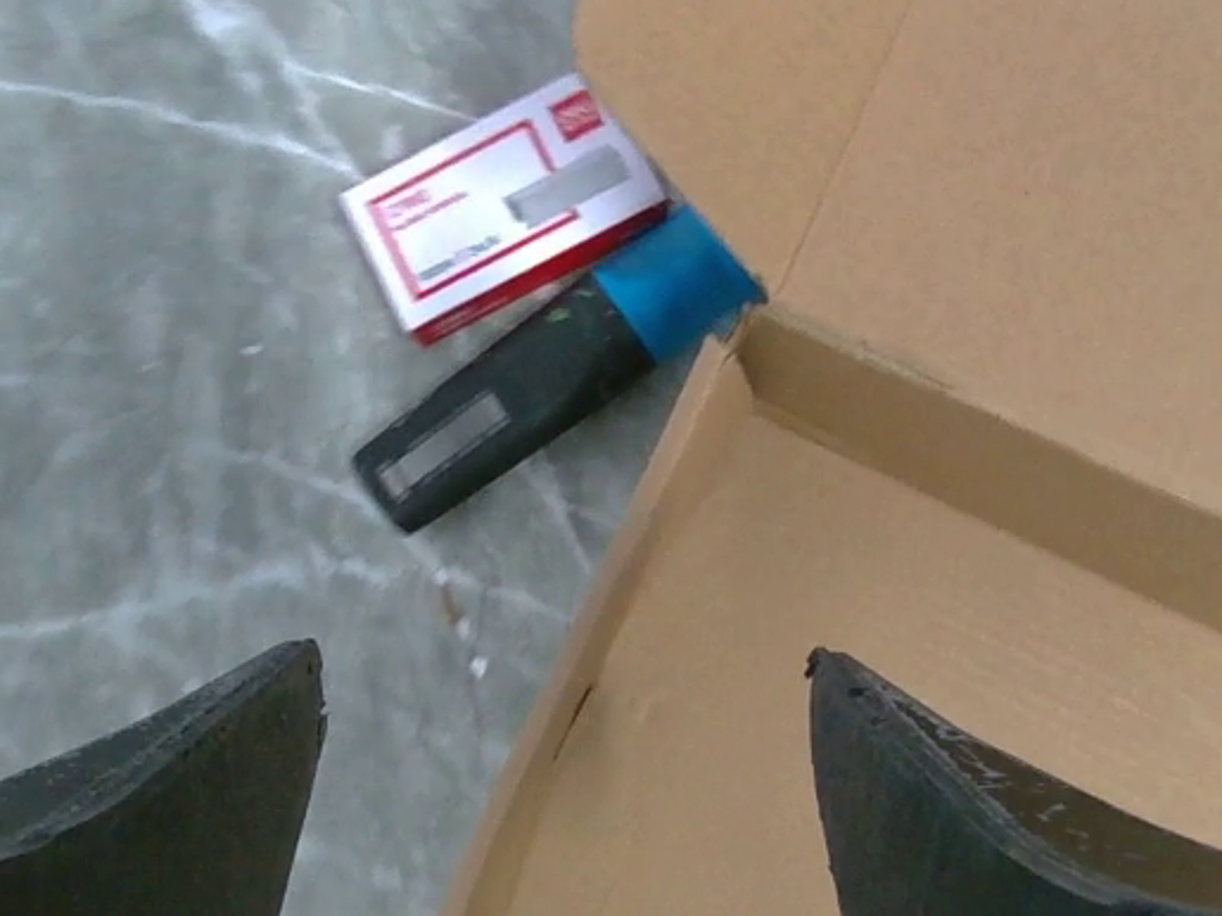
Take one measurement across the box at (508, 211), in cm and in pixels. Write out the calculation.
Physical size ≈ 4.0 cm
Endpoints: (467, 128), (545, 283)
Size in the image = √((545 − 467)² + (283 − 128)²) = 174 px
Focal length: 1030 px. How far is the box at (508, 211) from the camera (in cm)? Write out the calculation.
Distance from the camera = focal length × physical size / size in the image = 1030 × 4.0 / 174 = 23.7 cm
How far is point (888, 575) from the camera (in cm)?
24.6
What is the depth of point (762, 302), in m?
0.189
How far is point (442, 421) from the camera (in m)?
0.240
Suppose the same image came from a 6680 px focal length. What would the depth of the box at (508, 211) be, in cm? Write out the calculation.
Distance from the camera = focal length × physical size / size in the image = 6680 × 4.0 / 174 = 153.6 cm
